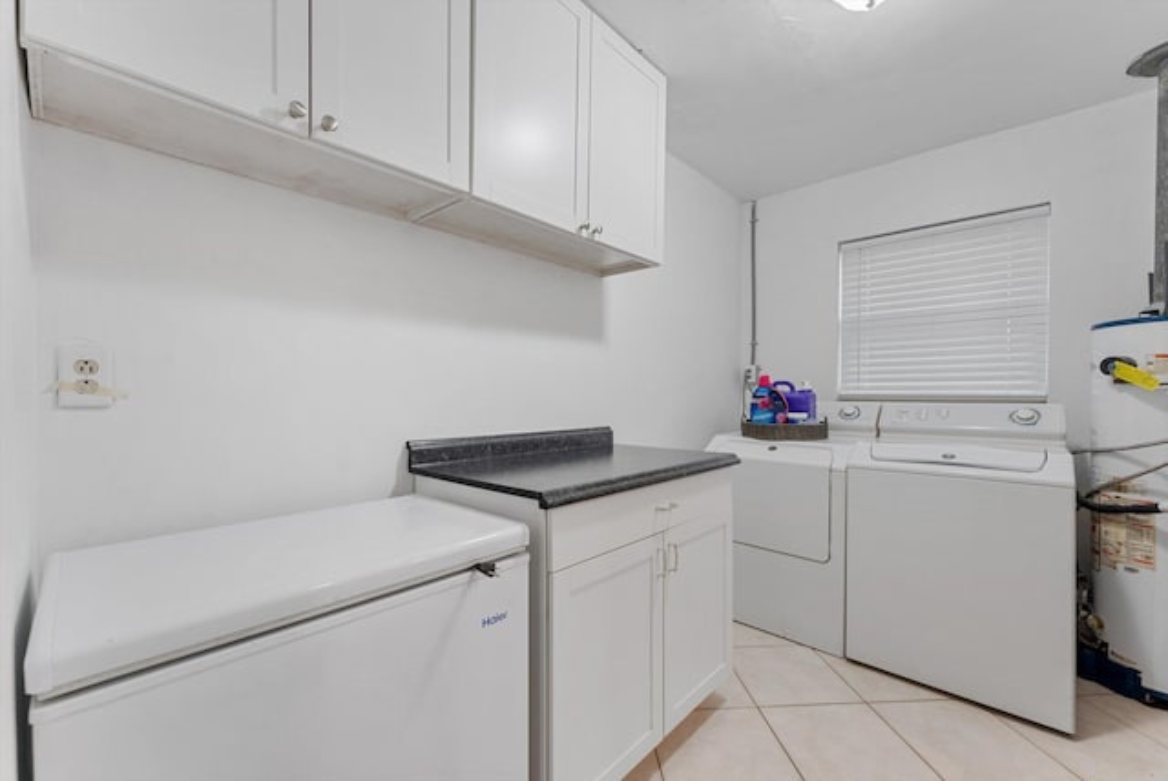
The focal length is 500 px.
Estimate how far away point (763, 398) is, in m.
2.660
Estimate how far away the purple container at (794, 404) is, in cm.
261.1
